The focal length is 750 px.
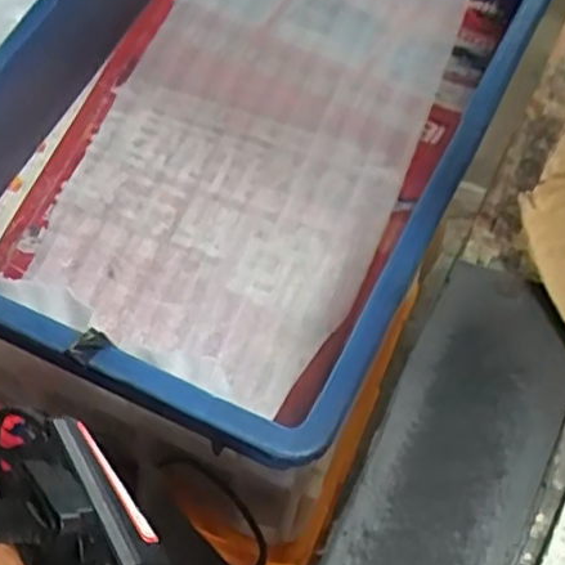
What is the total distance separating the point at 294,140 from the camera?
1.677 feet

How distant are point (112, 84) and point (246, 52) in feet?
0.308

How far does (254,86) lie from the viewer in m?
0.522

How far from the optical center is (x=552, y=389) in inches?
11.62

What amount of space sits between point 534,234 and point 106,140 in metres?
0.298

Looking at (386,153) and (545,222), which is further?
(386,153)

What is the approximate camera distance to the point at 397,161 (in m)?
0.488

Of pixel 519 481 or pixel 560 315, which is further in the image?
pixel 560 315

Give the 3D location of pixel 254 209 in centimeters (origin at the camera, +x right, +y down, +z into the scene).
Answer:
(-1.9, -4.5, 48.3)

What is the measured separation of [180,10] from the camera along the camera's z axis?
0.568 m

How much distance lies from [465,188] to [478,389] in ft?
2.514

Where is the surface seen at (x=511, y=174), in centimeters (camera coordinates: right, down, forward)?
(9.9, -4.6, 36.3)

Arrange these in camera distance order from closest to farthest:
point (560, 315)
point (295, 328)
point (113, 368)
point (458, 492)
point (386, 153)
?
1. point (458, 492)
2. point (560, 315)
3. point (113, 368)
4. point (295, 328)
5. point (386, 153)

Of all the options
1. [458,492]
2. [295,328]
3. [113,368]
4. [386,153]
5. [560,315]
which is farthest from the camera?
[386,153]

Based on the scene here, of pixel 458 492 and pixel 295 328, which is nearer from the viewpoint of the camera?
pixel 458 492

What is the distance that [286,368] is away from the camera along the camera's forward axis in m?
0.419

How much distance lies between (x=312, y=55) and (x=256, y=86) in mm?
44

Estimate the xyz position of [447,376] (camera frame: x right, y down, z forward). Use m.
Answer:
(0.062, 0.037, 0.297)

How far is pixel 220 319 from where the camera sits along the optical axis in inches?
17.43

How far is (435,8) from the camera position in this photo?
0.527 m

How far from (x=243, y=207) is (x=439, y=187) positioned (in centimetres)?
13.1

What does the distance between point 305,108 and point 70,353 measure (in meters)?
0.257

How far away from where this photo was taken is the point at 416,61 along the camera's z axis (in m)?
0.531
